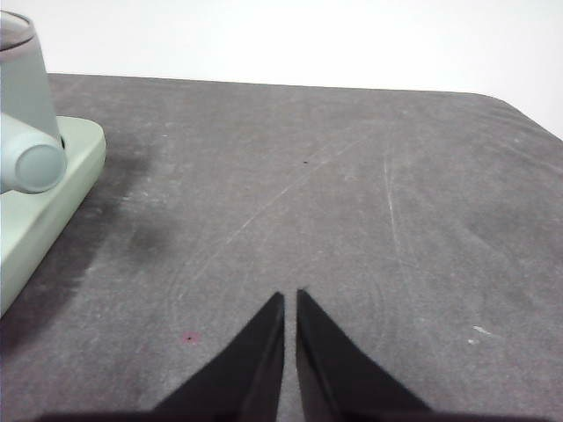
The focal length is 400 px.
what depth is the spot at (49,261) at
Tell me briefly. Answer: It's 291 millimeters away.
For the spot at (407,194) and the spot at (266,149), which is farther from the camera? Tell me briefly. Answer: That would be the spot at (266,149).
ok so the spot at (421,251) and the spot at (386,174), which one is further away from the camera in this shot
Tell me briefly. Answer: It would be the spot at (386,174).
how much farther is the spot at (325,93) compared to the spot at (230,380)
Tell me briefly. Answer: Roughly 599 millimeters.
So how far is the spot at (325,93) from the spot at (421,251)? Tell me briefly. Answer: 415 millimeters or so.
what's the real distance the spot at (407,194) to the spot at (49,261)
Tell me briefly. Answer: I'd say 325 millimeters.
